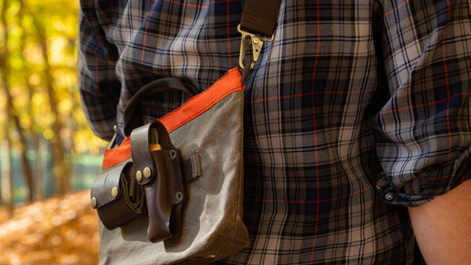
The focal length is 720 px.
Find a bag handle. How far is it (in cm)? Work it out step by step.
Pixel: (148, 92)
Endpoints: (123, 118), (181, 80)
Size in the image = sqrt((181 - 123)^2 + (118 - 80)^2) = 69 px
Physical size: about 9.4 cm
Depth = focal length * physical size / size in the image = 720 * 9.4 / 69 = 98.1 cm
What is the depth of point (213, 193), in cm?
87.9
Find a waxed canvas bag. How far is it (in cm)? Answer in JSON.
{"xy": [197, 198], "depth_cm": 89.9}
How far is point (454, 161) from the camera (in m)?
0.854
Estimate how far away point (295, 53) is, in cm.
87.5
